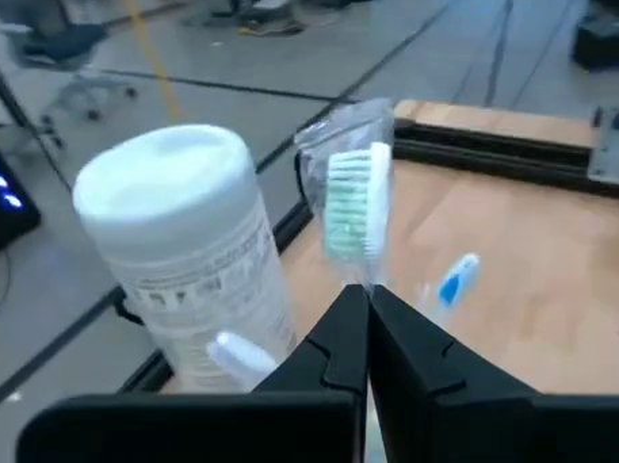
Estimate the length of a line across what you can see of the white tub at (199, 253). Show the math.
True size: about 9.5 cm
Edges: (127, 295), (268, 225)
Apparent size = sqrt((268 - 127)^2 + (295 - 225)^2) = 157 px
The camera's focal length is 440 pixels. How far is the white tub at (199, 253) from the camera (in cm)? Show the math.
Distance = focal length * true size / apparent size = 440 * 9.5 / 157 = 26.6 cm
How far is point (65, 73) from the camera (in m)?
3.415
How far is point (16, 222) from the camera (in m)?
2.096
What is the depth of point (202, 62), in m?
3.759
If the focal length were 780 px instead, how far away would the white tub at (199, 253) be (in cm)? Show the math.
Distance = focal length * true size / apparent size = 780 * 9.5 / 157 = 47.2 cm
